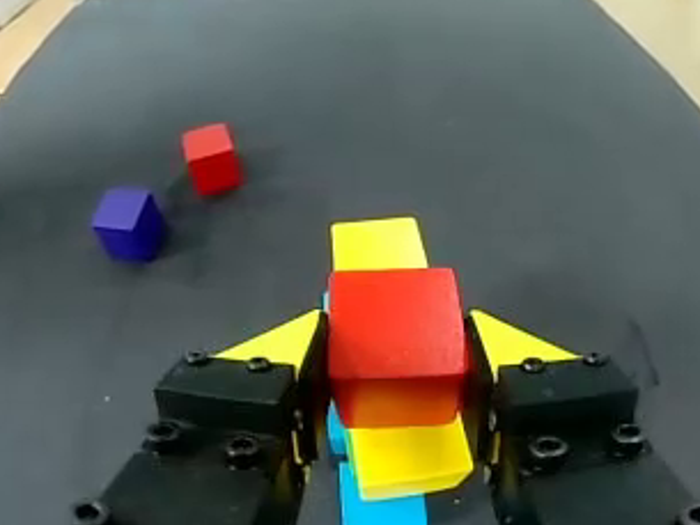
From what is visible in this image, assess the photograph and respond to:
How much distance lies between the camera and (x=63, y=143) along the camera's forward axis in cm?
33.9

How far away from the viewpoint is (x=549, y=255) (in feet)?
0.870

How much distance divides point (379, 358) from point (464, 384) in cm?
1.9

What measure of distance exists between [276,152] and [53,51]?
337 mm

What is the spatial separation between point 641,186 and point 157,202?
1.078 feet

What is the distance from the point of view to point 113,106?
0.365m

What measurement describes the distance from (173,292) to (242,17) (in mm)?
332

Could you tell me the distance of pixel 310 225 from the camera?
28.7 cm

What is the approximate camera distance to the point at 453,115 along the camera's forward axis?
0.344m

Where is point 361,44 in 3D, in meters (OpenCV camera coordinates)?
(0.008, -0.198, 0.412)

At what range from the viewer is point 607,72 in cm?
38.0

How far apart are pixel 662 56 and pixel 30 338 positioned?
242.9 centimetres

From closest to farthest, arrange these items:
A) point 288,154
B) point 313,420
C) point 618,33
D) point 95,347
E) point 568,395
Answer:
point 568,395
point 313,420
point 95,347
point 288,154
point 618,33

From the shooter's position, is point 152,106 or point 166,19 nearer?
point 152,106

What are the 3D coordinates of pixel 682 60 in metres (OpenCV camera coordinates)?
(1.561, -0.874, 1.737)

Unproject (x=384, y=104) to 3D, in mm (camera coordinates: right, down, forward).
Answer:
(25, -120, 356)

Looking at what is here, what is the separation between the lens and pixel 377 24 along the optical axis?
1.429ft

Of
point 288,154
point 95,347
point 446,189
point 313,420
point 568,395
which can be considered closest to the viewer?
point 568,395

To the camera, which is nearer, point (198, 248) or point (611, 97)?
point (198, 248)

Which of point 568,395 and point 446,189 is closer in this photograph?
point 568,395

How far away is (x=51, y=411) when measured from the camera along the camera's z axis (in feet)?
0.698

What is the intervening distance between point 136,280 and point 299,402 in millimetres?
210

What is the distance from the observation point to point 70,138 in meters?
0.343
